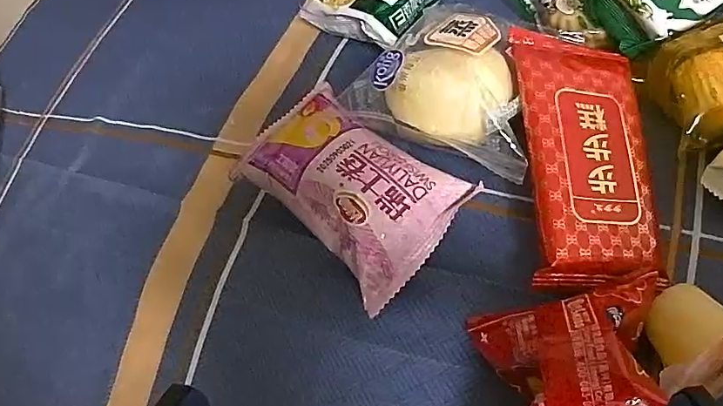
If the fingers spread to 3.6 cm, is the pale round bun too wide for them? Yes
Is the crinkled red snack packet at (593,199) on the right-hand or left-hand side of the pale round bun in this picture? Right
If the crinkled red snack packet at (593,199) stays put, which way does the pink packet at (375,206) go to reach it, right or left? Right
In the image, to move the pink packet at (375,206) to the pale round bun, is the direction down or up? Up
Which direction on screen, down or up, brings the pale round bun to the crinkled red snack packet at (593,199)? Down
